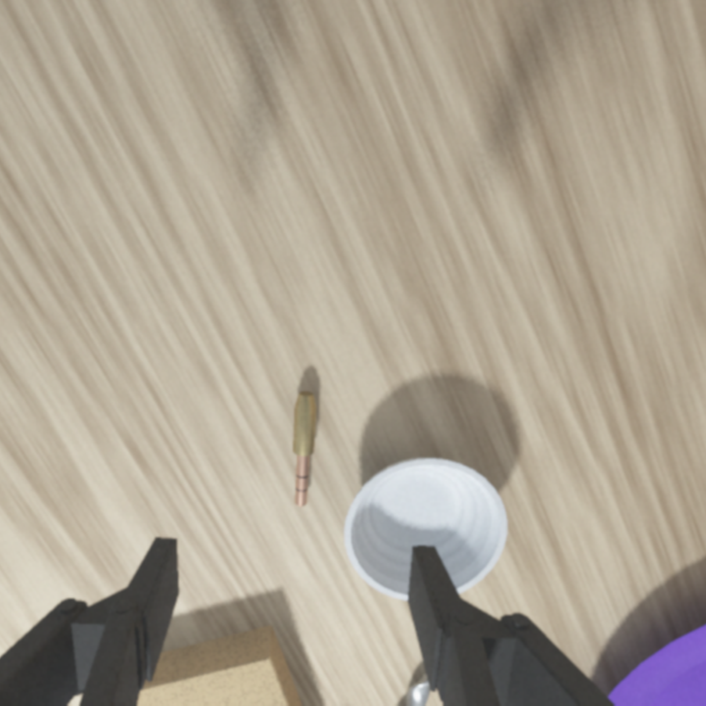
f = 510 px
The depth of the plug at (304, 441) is 0.250 meters.
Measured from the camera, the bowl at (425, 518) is 0.267 meters away.
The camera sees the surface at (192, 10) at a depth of 0.215 meters.
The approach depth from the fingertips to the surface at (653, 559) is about 0.093 meters.
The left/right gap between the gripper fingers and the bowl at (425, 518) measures 0.067 meters right.
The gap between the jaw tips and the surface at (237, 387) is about 0.101 meters.
